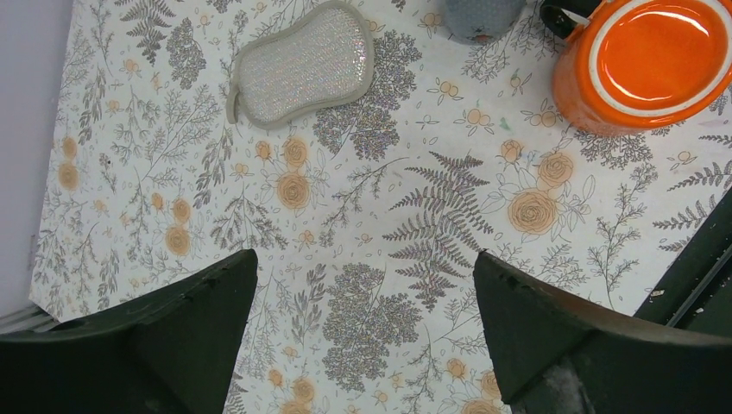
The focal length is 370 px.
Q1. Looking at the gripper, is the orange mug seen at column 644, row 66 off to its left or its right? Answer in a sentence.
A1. To bring the tool in line with the orange mug seen at column 644, row 66, nudge it right.

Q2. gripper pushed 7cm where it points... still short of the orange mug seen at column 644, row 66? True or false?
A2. True

